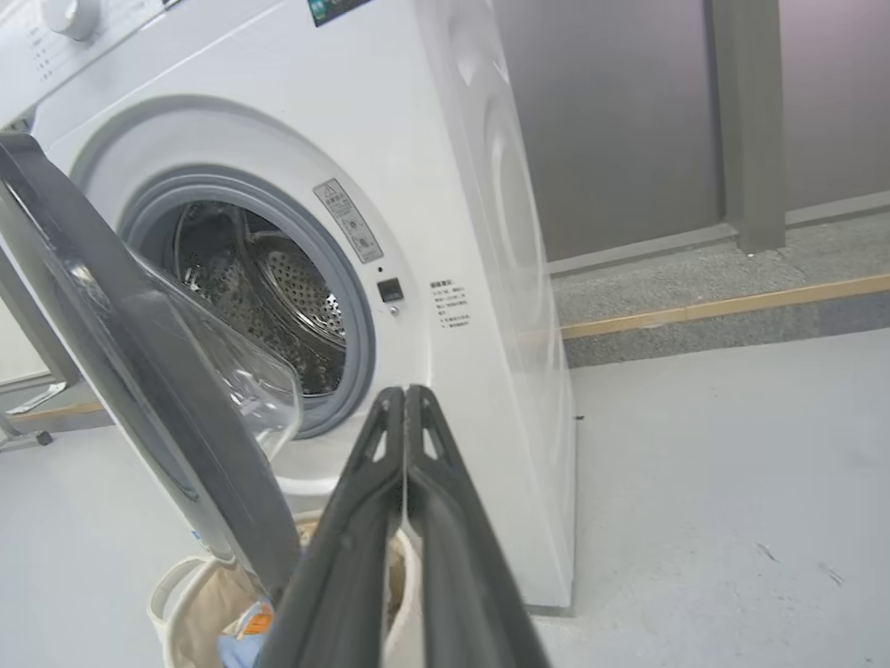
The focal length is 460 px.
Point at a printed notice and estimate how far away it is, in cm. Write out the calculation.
Location: (449, 293)
Edge pixels: (446, 280), (456, 327)
Apparent size = sqrt((456 - 446)^2 + (327 - 280)^2) = 48 px
Real size ≈ 4.5 cm
Depth = focal length * real size / apparent size = 460 * 4.5 / 48 = 43.1 cm
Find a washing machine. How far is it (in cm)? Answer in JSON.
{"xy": [278, 131], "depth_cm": 41.7}
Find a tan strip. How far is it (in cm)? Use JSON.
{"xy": [657, 317], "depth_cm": 100.0}
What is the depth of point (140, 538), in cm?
108.0
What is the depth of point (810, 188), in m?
1.05
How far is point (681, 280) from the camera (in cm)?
107.3
